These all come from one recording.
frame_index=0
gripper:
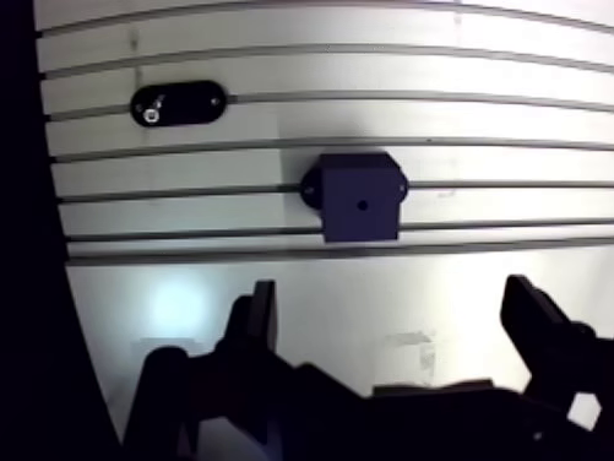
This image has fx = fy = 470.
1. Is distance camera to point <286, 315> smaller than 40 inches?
Yes
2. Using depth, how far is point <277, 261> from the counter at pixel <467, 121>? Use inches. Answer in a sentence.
The distance from point <277, 261> to the counter at pixel <467, 121> is 10 inches.
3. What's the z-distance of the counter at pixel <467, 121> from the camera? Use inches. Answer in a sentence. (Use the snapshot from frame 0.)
The z-distance from the camera to the counter at pixel <467, 121> is 19 inches.
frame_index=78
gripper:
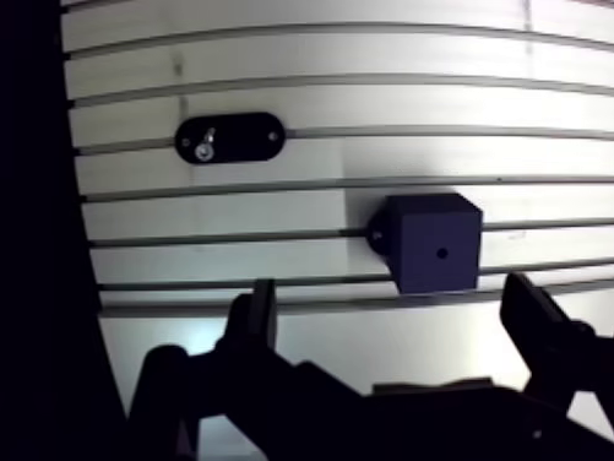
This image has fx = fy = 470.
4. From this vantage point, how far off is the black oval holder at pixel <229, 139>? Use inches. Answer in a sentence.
The image puts the black oval holder at pixel <229, 139> at a depth of 17 inches.
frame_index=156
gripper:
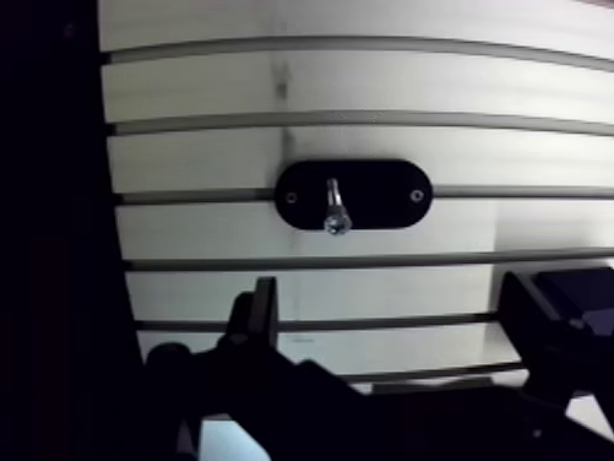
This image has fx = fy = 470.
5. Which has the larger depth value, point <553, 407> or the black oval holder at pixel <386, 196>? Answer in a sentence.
Comparing the black oval holder at pixel <386, 196> and point <553, 407>, the more distant object is the black oval holder at pixel <386, 196>.
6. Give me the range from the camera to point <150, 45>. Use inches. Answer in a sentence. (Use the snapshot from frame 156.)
Seen from the camera, point <150, 45> lies at a depth of 11 inches.
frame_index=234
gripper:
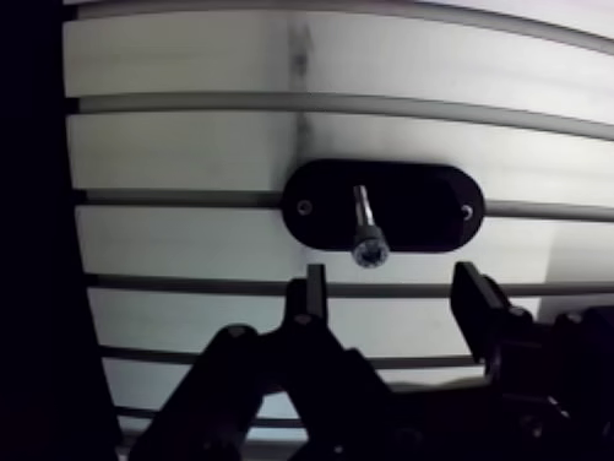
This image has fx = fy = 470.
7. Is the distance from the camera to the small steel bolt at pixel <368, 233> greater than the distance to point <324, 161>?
No
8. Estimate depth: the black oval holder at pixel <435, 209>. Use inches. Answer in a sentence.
The black oval holder at pixel <435, 209> lies at roughly 9 inches from the camera.
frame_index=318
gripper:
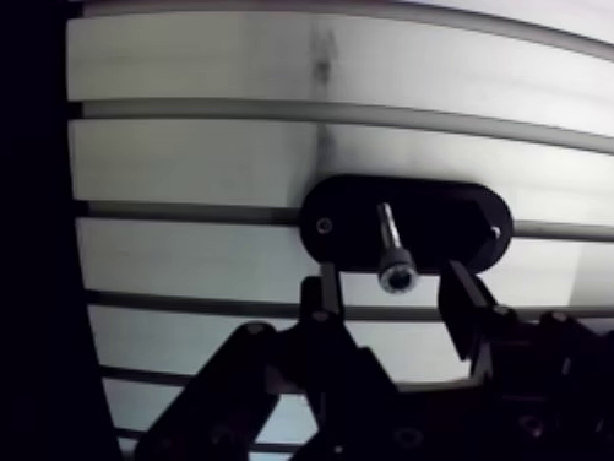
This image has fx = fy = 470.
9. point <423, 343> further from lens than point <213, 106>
Yes
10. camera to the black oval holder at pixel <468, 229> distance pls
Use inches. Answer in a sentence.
In camera coordinates, the black oval holder at pixel <468, 229> has a depth of 8 inches.
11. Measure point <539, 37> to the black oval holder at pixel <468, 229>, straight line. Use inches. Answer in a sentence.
The segment joining point <539, 37> and the black oval holder at pixel <468, 229> has a length of 4 inches.
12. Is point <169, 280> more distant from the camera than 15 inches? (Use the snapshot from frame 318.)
No
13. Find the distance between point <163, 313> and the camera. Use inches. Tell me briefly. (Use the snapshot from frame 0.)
Point <163, 313> sits 22 inches from the camera.
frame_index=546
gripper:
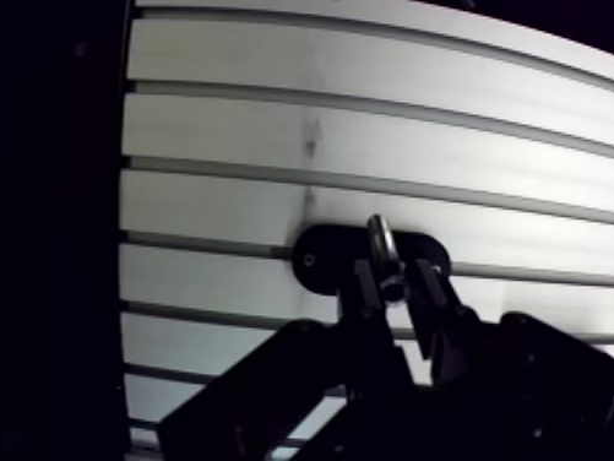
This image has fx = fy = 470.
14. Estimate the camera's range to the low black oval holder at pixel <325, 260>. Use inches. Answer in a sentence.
The camera is separated from the low black oval holder at pixel <325, 260> by 12 inches.
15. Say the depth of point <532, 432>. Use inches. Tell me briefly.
Looking through the camera, point <532, 432> is about 3 inches away.
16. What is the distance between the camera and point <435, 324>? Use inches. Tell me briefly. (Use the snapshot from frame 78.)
In camera coordinates, point <435, 324> has a depth of 19 inches.
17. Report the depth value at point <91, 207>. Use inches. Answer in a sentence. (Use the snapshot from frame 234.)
Seen from the camera, point <91, 207> lies at a depth of 9 inches.
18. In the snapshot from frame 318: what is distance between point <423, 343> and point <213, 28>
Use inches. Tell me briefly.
The distance of point <423, 343> from point <213, 28> is about 8 inches.
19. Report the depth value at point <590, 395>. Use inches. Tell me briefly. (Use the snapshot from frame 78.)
The camera's distance to point <590, 395> comes out to 21 inches.
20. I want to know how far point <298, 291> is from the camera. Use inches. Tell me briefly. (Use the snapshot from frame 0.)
The camera is separated from point <298, 291> by 22 inches.
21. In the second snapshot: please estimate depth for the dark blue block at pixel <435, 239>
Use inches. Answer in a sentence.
The dark blue block at pixel <435, 239> lies at roughly 16 inches from the camera.
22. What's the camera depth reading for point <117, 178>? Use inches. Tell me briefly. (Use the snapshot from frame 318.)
The image puts point <117, 178> at a depth of 8 inches.
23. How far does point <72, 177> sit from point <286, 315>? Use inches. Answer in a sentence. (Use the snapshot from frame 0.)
Taking depth into account, point <286, 315> and point <72, 177> are 12 inches apart.
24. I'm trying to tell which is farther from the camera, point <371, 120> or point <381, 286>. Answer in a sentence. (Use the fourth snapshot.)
Of the pair point <371, 120> and point <381, 286>, the one farther out is point <381, 286>.
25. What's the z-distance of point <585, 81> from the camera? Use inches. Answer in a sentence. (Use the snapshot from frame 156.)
Judging by eye, point <585, 81> is 11 inches from the camera.
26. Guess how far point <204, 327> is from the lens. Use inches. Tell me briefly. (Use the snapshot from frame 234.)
Point <204, 327> sits 10 inches from the camera.
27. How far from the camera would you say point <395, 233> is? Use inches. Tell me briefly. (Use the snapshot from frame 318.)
The distance between the lens and point <395, 233> is 7 inches.
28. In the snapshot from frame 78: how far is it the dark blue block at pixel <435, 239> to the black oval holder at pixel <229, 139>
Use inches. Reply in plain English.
Straight-line distance, the dark blue block at pixel <435, 239> to the black oval holder at pixel <229, 139>: 8 inches.
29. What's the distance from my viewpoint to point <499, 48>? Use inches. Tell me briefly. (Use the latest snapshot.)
Point <499, 48> has a depth from the camera of 11 inches.
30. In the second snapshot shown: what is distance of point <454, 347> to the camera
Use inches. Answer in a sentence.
Relative to the camera, point <454, 347> sits at a depth of 20 inches.
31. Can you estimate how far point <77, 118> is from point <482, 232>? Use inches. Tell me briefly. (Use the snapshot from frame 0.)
The distance separating point <482, 232> and point <77, 118> is roughly 19 inches.
